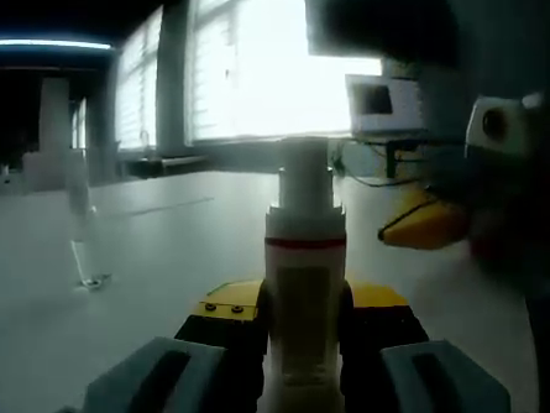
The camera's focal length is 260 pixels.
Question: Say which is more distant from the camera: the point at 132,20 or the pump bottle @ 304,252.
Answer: the point at 132,20

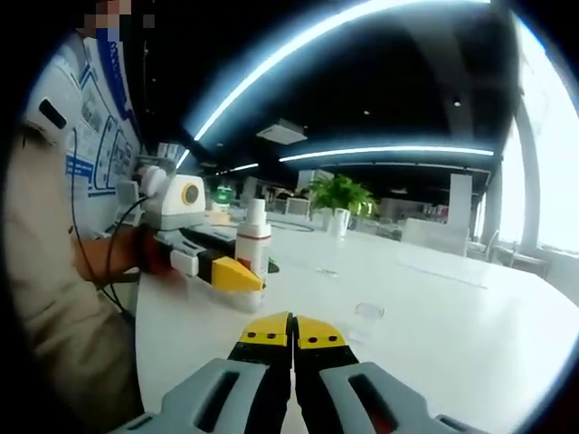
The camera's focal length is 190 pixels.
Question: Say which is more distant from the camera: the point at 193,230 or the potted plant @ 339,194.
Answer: the potted plant @ 339,194

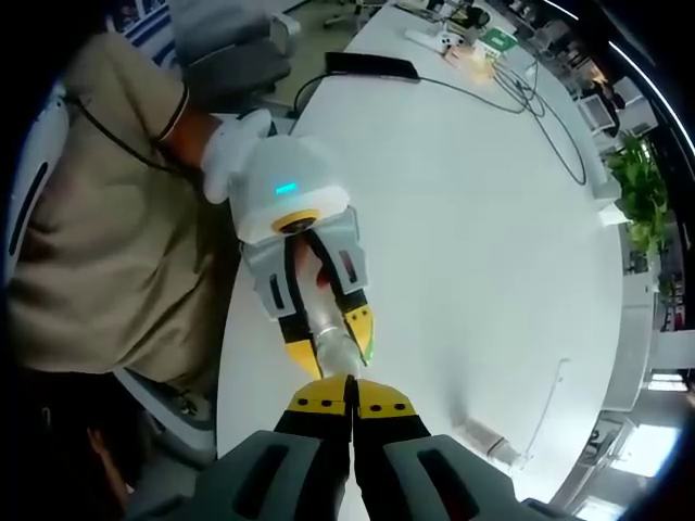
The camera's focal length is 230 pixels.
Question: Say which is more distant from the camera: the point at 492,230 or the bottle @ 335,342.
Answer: the point at 492,230

